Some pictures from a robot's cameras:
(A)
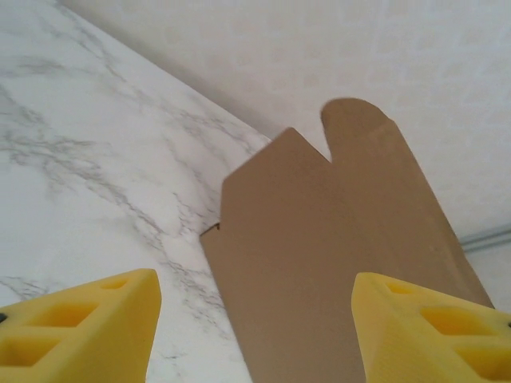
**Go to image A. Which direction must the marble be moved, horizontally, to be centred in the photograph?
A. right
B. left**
A. right

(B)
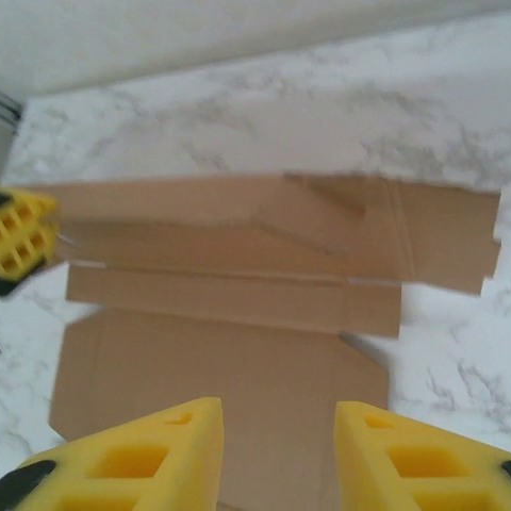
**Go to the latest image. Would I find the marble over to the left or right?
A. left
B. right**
B. right

